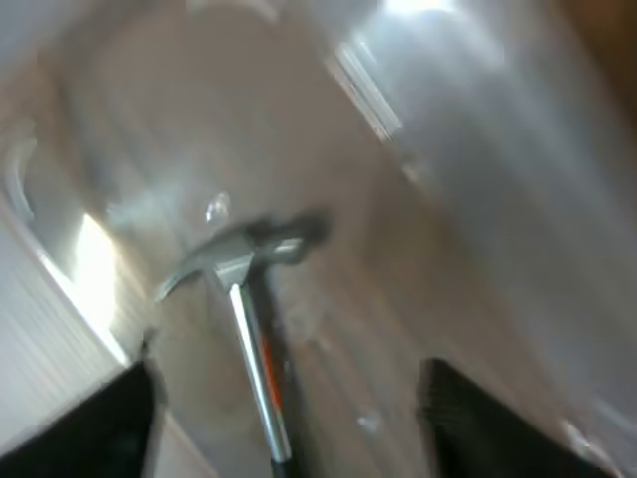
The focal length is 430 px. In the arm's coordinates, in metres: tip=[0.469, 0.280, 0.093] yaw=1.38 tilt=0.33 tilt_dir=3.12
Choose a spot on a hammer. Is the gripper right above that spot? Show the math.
Hammer: pixel (258, 244)
Spot straight below the gripper: (300, 294)
Error right in the picture ~ -0.019 m
Error up in the picture ~ 0.022 m
Picture right, in the arm's axes = (cos(yaw), sin(yaw)) = (cos(1.38), sin(1.38)) = (0.190, 0.982)
Picture up, in the arm's axes = (-sin(yaw), cos(yaw)) = (-0.982, 0.190)
Move = error right * picture right + error up * picture up = -0.019 * (0.190, 0.982) + 0.022 * (-0.982, 0.190) = (-0.025, -0.014) m
New position = tip + move = (0.469, 0.280) + (-0.025, -0.014) = (0.444, 0.266) m
Distance to move = sqrt((-0.025)**2 + (-0.014)**2) = 0.029 m
Lined up (within 0.02 m)? 0.029 >= 0.02, so no
